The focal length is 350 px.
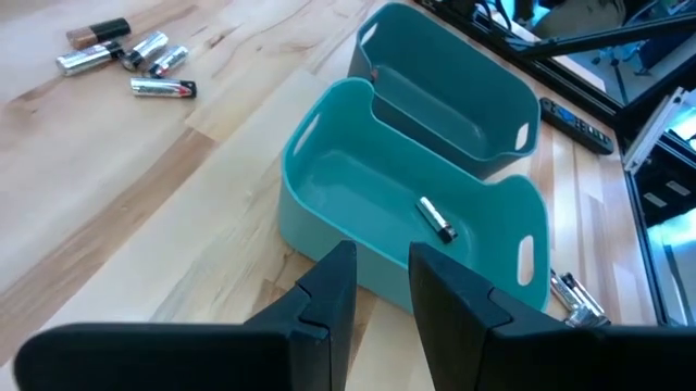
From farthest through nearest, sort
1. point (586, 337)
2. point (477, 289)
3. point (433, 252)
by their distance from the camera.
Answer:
1. point (433, 252)
2. point (477, 289)
3. point (586, 337)

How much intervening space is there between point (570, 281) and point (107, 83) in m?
0.504

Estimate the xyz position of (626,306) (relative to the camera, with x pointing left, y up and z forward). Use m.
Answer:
(-0.321, -0.123, 0.404)

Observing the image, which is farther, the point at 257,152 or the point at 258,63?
the point at 258,63

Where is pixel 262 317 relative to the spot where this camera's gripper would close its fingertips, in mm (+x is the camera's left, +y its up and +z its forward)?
(26, -2, -47)

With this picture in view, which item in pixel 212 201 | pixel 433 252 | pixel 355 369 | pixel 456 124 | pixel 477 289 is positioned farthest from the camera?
pixel 456 124

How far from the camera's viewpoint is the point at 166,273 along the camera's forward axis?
0.792 ft

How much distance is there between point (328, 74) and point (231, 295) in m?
0.289

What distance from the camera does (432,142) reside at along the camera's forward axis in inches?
13.87

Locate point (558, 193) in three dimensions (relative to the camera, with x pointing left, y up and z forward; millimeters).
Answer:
(-283, 10, 478)

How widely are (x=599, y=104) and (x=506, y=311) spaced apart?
2.629 feet

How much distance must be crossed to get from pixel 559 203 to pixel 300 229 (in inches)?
15.14

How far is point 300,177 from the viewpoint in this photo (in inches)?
12.38

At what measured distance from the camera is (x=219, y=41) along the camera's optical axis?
385 mm

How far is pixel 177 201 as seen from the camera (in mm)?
271

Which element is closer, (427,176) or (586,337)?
(586,337)

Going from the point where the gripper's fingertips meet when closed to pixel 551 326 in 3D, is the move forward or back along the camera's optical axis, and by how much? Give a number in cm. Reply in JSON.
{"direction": "back", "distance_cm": 5.1}

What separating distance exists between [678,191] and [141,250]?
3.014 feet

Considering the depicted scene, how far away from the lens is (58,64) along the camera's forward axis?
0.290 meters

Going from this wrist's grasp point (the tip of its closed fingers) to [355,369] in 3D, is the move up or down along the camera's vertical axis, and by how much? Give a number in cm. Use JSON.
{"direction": "down", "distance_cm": 10.3}

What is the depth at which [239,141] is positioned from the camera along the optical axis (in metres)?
0.324

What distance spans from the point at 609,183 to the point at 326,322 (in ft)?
2.114

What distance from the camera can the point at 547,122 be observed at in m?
0.588

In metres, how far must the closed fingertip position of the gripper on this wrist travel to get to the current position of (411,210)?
0.248

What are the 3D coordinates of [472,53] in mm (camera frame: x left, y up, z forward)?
(-145, 176, 417)

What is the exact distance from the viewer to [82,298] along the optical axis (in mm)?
216

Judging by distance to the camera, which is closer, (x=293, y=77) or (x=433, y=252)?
(x=433, y=252)
